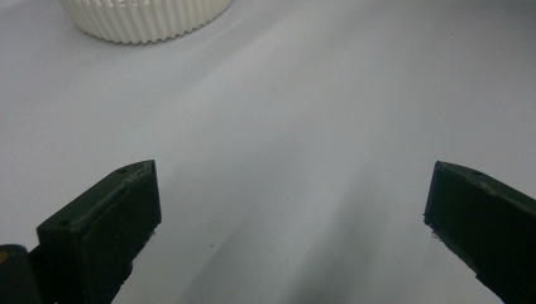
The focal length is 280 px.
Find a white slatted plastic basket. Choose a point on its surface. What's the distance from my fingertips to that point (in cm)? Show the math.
Where the fingertips would meet: pixel (291, 170), depth ≈ 11.4 cm
White slatted plastic basket: pixel (123, 22), depth ≈ 19.2 cm
Ahead = object depth - fingertip depth = 19.2 - 11.4 = 7.8 cm
Right of the fingertips ≈ -11.2 cm
Down from the fingertips ≈ -9.9 cm
Straight-line distance = sqrt(ahead^2 + right^2 + down^2) = sqrt(7.8^2 + (-11.2)^2 + (-9.9)^2) = 16.9 cm
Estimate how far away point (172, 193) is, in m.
0.144
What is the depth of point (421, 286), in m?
0.121
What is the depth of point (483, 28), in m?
0.250
